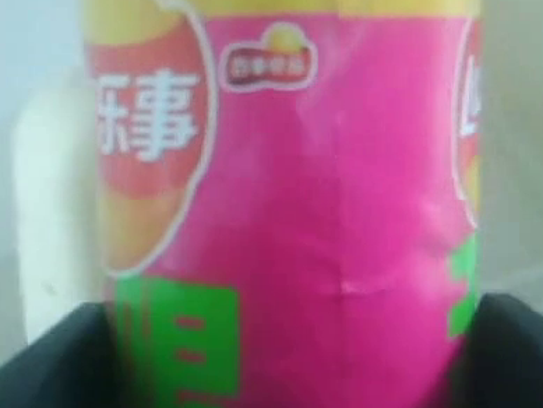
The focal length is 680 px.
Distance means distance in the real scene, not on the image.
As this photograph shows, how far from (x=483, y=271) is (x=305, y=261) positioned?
40.8cm

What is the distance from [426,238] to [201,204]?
31 millimetres

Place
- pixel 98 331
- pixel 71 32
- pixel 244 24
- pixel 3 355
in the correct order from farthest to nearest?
pixel 3 355
pixel 71 32
pixel 98 331
pixel 244 24

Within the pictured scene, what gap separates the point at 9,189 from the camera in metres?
0.53

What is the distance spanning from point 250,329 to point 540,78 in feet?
1.41

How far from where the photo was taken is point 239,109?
0.09m

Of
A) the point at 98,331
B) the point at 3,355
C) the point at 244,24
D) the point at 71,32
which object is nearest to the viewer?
the point at 244,24

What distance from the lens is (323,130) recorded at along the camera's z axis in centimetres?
8.7

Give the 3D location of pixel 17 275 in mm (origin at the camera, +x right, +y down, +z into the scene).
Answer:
(-206, 58, 569)

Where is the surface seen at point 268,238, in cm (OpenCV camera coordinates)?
(0.0, 0.4, 8.9)

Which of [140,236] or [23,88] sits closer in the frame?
[140,236]

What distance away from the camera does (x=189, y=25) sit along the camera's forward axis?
0.09 m

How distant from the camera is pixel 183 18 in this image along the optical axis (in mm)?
87

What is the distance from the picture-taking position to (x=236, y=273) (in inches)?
3.60

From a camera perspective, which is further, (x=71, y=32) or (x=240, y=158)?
(x=71, y=32)

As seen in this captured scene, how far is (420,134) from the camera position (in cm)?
9.2

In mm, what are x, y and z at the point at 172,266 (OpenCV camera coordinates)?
(-14, 9, 95)

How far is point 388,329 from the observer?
0.09m

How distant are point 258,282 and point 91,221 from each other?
16.30 inches

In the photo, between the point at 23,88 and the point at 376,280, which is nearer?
the point at 376,280

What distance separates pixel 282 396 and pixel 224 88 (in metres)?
0.04

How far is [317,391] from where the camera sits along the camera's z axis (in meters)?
0.08
